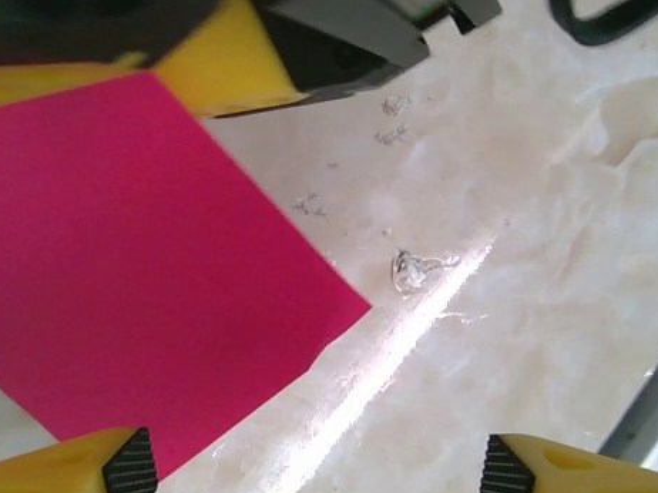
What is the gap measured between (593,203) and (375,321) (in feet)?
0.323

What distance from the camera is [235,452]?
0.174 m

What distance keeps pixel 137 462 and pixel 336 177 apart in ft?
0.395

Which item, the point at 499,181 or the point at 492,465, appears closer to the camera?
the point at 492,465

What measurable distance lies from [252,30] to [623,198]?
16.8cm

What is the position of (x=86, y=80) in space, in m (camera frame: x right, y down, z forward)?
(-0.034, -0.023, 0.077)

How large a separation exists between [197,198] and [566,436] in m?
0.165

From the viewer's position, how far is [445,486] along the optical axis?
19.3 centimetres

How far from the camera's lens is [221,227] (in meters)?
0.129

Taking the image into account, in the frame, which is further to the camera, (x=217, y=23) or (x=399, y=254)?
(x=399, y=254)

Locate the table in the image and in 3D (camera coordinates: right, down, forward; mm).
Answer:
(580, 235), at (95, -4, 213)

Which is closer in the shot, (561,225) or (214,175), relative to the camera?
(214,175)

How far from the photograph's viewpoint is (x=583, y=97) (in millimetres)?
216

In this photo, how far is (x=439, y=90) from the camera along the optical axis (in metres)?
0.199

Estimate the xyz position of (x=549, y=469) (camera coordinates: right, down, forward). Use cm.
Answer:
(3.0, 3.0, 7.5)

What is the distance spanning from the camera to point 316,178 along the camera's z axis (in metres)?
0.185

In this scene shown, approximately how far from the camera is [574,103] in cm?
21.4

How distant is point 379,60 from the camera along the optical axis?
0.370 ft
